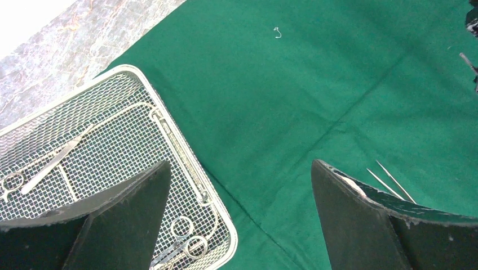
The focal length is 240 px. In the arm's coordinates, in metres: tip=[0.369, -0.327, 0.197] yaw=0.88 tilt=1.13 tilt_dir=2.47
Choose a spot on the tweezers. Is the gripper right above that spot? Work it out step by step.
Tweezers: pixel (30, 185)
Going straight down, the gripper lands at: (245, 182)
Gap right in the picture: about -0.287 m
Gap up in the picture: about -0.003 m
Picture right, in the arm's axes = (cos(yaw), sin(yaw)) = (cos(0.88), sin(0.88)) = (0.637, 0.771)
Picture up, in the arm's axes = (-sin(yaw), cos(yaw)) = (-0.771, 0.637)
Move = gap right * picture right + gap up * picture up = -0.287 * (0.637, 0.771) + (-0.003) * (-0.771, 0.637) = (-0.181, -0.223) m
New position = tip + move = (0.369, -0.327) + (-0.181, -0.223) = (0.188, -0.550) m
Distance to move = sqrt((-0.181)^2 + (-0.223)^2) = 0.287 m
Lined up (within 0.02 m)? 0.287 >= 0.02, so no
